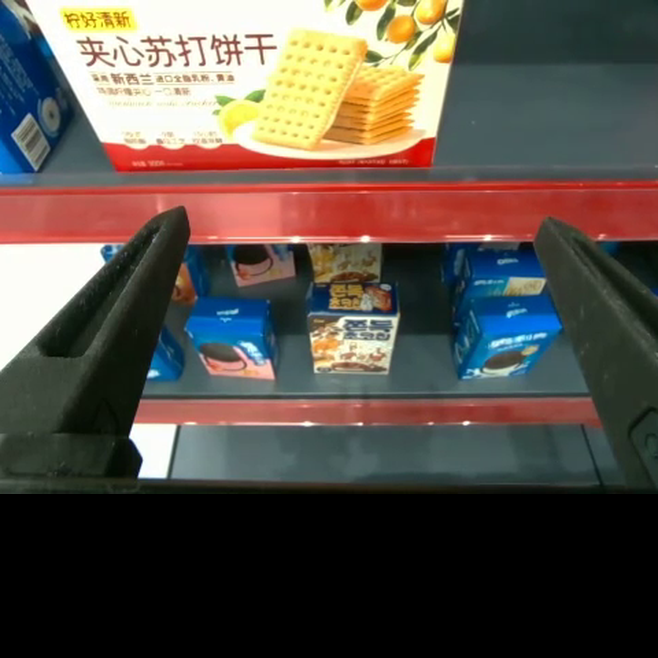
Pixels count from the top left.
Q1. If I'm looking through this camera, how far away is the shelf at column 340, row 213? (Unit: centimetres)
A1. 29.5 cm, roughly.

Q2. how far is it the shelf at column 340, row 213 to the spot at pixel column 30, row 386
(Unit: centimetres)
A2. 23.4 cm

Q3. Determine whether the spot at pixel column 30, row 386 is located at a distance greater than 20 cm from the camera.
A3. Nope

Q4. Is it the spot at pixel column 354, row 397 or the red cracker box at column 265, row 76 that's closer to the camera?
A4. The red cracker box at column 265, row 76 is the nearer one.

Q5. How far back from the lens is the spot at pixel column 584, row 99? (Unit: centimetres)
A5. Somewhere near 33.5 cm.

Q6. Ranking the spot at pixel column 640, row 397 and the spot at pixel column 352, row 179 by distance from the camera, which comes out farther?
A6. It would be the spot at pixel column 352, row 179.

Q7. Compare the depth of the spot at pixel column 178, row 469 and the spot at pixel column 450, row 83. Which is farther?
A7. The spot at pixel column 178, row 469, it's more distant.

